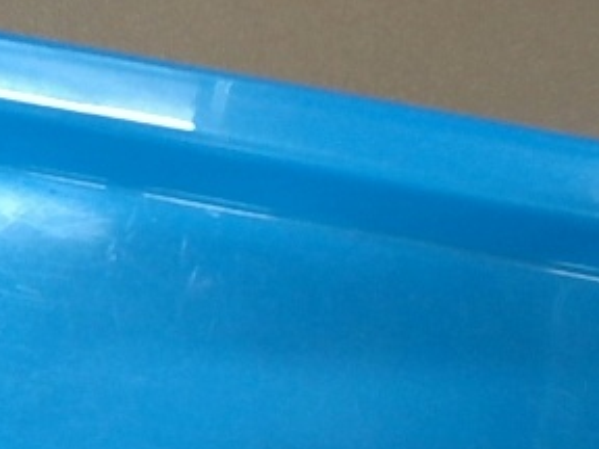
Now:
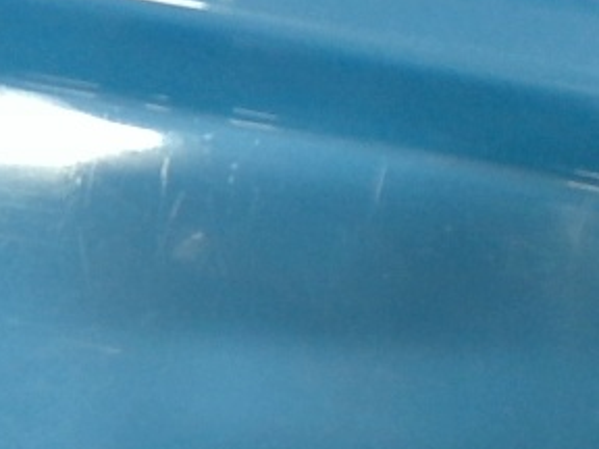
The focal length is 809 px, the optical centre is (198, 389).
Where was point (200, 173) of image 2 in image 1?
[212, 252]
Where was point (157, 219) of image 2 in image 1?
[177, 288]
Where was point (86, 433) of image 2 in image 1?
out of view
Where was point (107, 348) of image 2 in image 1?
[135, 392]
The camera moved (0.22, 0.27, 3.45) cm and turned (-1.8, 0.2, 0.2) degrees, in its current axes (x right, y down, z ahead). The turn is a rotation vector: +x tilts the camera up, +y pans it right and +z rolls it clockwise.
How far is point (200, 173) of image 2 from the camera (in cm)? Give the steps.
In image 1: (212, 252)
Lens distortion: small
Without the rotation = (212, 252) rotated by (1.8, -0.2, -0.2) degrees = (209, 226)
Shift in y = 226 - 173 = 53 px
Pixels from centre = 226 - 389 = -163 px
Depth = (focal length * move down - pixels from centre * move ahead) / shift = (809 * 0.27 - (-163) * 3.45) / 53 = (218.43 - (-562.35)) / 53 = 780.78 / 53 = 14.7 cm
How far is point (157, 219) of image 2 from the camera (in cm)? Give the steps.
In image 1: (177, 288)
Lens distortion: small
Without the rotation = (177, 288) rotated by (1.8, -0.2, -0.2) degrees = (174, 262)
Shift in y = 262 - 219 = 43 px
Pixels from centre = 262 - 389 = -127 px
Depth = (focal length * move down - pixels from centre * move ahead) / shift = (809 * 0.27 - (-127) * 3.45) / 43 = (218.43 - (-438.15)) / 43 = 656.58 / 43 = 15.3 cm
